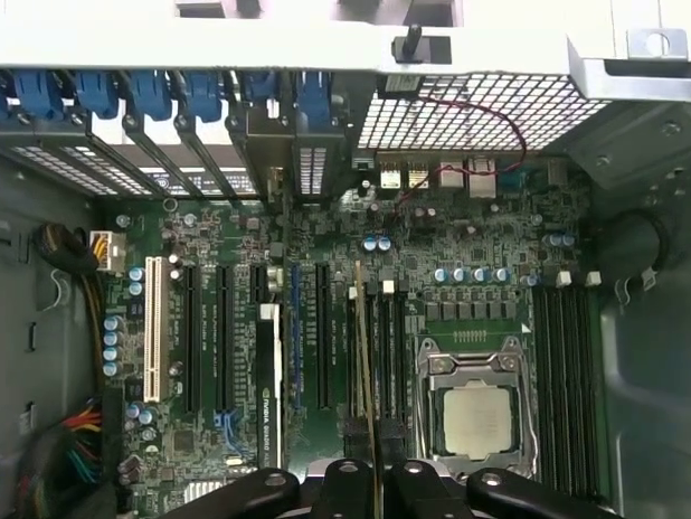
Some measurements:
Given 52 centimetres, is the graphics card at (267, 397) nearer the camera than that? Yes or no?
Yes
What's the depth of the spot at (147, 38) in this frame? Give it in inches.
It's about 5 inches away.
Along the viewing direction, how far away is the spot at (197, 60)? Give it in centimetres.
It's about 14 centimetres away.
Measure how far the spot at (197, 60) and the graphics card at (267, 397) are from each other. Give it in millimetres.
Somewhere around 145 millimetres.
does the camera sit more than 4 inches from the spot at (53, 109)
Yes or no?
Yes
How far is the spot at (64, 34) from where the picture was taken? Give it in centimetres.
It's about 14 centimetres away.
